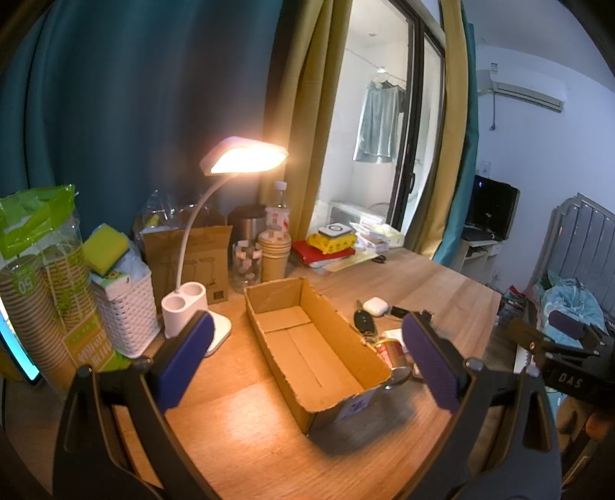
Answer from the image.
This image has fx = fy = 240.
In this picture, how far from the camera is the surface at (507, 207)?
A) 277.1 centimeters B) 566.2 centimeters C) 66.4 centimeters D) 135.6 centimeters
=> D
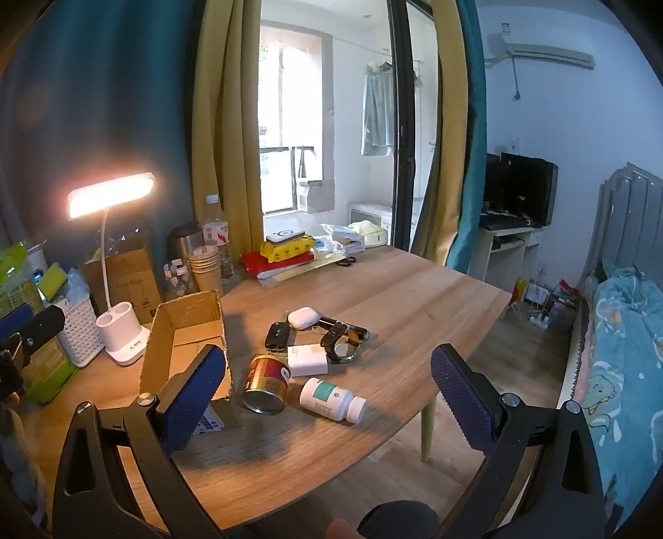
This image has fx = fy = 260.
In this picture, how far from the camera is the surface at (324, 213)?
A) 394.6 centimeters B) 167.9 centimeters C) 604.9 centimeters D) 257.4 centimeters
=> D
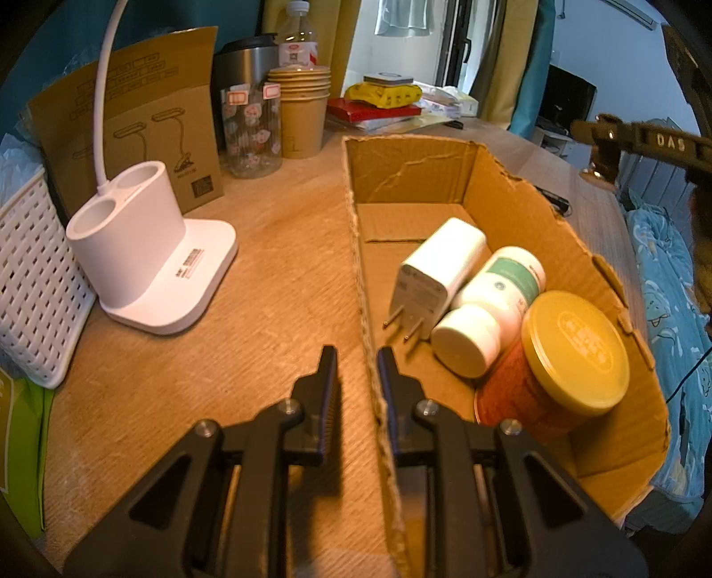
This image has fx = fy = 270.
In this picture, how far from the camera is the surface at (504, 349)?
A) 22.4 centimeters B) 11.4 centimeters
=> B
